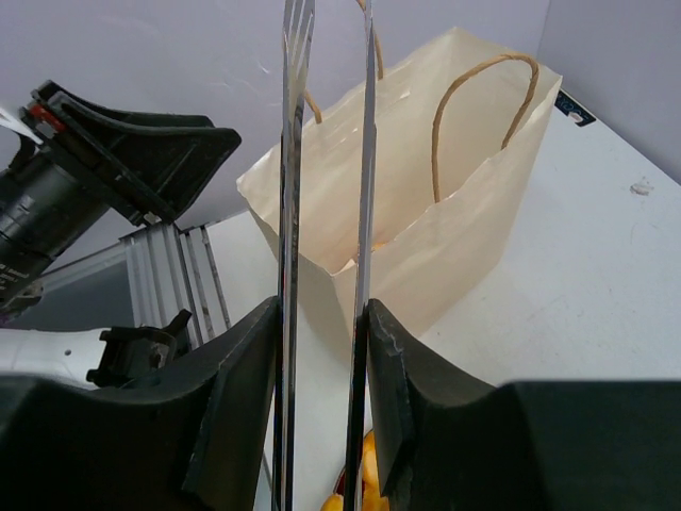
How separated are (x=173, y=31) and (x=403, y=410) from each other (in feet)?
1.905

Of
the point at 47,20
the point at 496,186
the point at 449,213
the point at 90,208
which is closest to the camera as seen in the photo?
the point at 90,208

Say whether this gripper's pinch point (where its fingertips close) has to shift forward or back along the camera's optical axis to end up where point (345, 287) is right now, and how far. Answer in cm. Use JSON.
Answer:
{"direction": "forward", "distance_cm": 14.4}

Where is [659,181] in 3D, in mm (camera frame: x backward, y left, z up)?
(-624, -482, 121)

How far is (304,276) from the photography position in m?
0.333

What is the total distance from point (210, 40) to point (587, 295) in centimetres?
59.7

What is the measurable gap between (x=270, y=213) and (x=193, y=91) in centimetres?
36.1

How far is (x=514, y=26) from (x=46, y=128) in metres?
0.722

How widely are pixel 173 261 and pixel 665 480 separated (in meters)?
0.739

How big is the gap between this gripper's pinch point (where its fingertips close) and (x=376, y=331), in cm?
4.1

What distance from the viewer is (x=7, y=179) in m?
0.265

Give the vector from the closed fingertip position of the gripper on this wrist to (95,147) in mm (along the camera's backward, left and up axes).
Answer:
(-100, 142, 86)

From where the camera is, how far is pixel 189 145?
0.956ft

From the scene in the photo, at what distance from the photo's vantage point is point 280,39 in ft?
1.860

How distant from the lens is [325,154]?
1.267 feet

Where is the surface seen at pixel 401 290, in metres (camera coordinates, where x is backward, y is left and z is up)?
(-0.378, -0.055, -0.026)

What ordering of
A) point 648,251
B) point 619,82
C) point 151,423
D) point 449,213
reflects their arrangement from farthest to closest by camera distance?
1. point 619,82
2. point 648,251
3. point 449,213
4. point 151,423

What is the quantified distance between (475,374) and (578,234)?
10.39 inches

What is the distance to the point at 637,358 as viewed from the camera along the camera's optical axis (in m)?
0.499

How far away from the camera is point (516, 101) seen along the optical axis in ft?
1.260

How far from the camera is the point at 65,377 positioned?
1.448ft

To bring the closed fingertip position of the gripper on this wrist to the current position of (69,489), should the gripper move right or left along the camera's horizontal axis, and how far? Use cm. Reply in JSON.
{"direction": "left", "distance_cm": 2.0}

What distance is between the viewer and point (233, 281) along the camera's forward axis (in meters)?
0.658

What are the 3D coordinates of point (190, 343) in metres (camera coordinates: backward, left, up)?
(-0.619, 0.223, -0.122)

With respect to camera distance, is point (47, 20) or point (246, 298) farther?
point (246, 298)

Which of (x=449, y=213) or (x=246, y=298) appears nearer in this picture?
(x=449, y=213)

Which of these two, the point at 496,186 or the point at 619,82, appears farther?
the point at 619,82
